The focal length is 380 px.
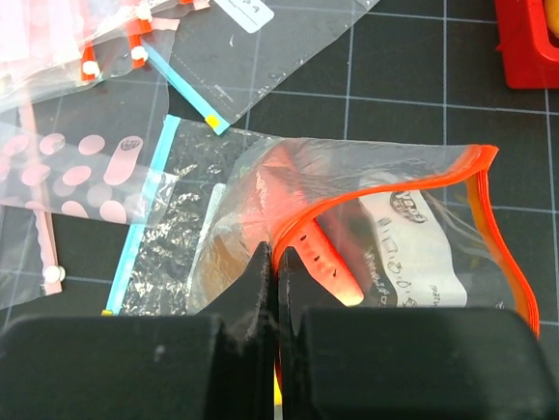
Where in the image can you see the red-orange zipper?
(487,215)

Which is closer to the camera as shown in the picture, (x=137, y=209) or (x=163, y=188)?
(x=137, y=209)

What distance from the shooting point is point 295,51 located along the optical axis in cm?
41.6

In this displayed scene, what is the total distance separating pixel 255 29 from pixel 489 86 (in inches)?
10.35

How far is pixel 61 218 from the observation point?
382 millimetres

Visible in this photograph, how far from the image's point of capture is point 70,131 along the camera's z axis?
1.309 feet

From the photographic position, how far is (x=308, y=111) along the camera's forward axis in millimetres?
401

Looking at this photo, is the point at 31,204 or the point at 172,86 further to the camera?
the point at 172,86

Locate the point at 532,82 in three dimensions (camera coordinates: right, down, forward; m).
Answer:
(0.259, -0.131, 0.380)

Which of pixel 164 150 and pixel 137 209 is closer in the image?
pixel 137 209

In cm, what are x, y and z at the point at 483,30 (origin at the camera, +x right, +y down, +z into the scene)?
(22.8, -20.1, 41.5)

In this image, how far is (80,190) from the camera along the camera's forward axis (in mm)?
350

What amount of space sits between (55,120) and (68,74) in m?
0.05

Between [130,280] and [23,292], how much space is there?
0.10 m

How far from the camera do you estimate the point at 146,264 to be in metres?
0.37

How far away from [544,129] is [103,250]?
467 mm

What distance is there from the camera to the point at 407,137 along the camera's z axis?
392 mm

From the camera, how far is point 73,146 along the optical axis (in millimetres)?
383
